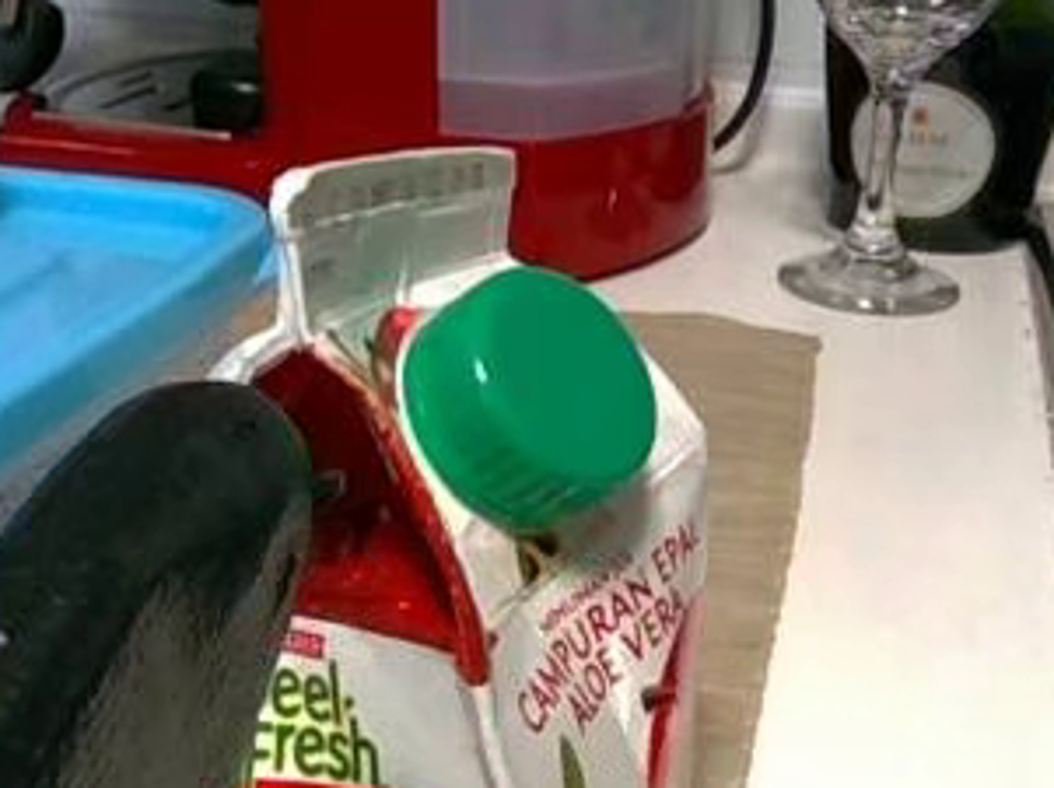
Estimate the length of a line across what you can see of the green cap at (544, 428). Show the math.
Physical span: about 2.6 cm
Edges: (474, 288), (584, 508)
Apparent span = sqrt((584 - 474)^2 + (508 - 288)^2) = 246 px
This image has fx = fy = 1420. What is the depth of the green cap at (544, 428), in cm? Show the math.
Distance from the camera = focal length * physical span / apparent span = 1420 * 2.6 / 246 = 15.0 cm
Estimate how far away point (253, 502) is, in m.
0.086
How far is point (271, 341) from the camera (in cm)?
13.5
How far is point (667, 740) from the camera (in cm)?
17.9
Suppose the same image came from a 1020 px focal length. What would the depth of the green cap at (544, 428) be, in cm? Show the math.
Distance from the camera = focal length * physical span / apparent span = 1020 * 2.6 / 246 = 10.8 cm
